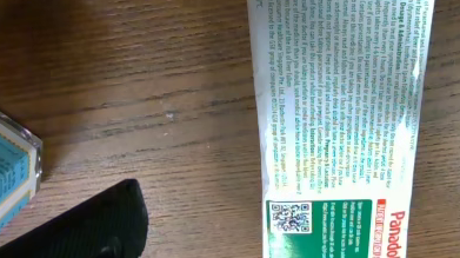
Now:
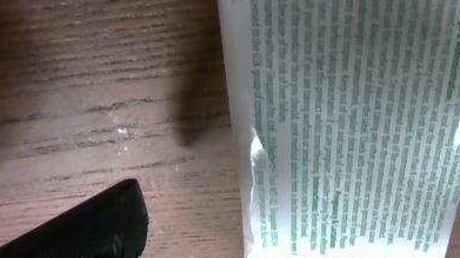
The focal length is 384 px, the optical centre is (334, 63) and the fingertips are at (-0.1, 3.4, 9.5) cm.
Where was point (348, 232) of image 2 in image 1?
[337, 173]
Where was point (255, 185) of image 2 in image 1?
[271, 135]
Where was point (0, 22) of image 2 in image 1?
[91, 34]
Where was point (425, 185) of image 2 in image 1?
[388, 134]
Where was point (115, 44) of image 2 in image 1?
[169, 48]
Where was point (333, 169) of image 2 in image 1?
[324, 122]
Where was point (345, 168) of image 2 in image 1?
[331, 121]
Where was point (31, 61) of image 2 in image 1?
[108, 62]
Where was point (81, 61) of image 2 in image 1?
[143, 62]
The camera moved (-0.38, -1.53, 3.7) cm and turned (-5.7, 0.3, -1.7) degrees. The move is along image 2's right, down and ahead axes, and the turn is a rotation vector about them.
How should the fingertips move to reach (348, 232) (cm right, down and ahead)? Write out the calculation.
Same point in image 1: (337, 173)
Lens distortion: small
Without the rotation = (337, 173) rotated by (5.7, -0.3, 1.7) degrees = (332, 133)
Parallax in y = 133 − 232 = -99 px
Pixels from centre = 133 − 63 = 70 px
Depth = (focal length × move down − pixels from centre × move ahead) ÷ parallax = (384 × (-1.53) − 70 × 3.7) ÷ (-99) = (-587.52 − 259) ÷ (-99) = -846.52 ÷ (-99) = 8.6 cm
Right of the camera = (x − centre x) × depth ÷ focal length = (348 − 334) × 8.6 ÷ 384 = 0.3 cm
Down from the camera = (y − centre y) × depth ÷ focal length = (232 − 63) × 8.6 ÷ 384 = 3.8 cm
Offset = (right, down, depth) − fingertips = (0.3, 3.8, 8.6) − (-0.1, 3.4, 9.5) = (0.4, 0.4, -0.9) cm
Between the fingers? yes
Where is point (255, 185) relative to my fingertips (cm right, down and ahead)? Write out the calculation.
Same point in image 1: (271, 135)
Lens distortion: small
Without the rotation = (271, 135) rotated by (5.7, -0.3, 1.7) degrees = (268, 94)
Parallax in y = 94 − 185 = -91 px
Pixels from centre = 94 − 63 = 31 px
Depth = (focal length × move down − pixels from centre × move ahead) ÷ parallax = (384 × (-1.53) − 31 × 3.7) ÷ (-91) = (-587.52 − 114.7) ÷ (-91) = -702.22 ÷ (-91) = 7.7 cm
Right of the camera = (x − centre x) × depth ÷ focal length = (255 − 334) × 7.7 ÷ 384 = -1.6 cm
Down from the camera = (y − centre y) × depth ÷ focal length = (185 − 63) × 7.7 ÷ 384 = 2.4 cm
Offset = (right, down, depth) − fingertips = (-1.6, 2.4, 7.7) − (-0.1, 3.4, 9.5) = (-1.5, -1.0, -1.8) cm
Between the fingers? maybe
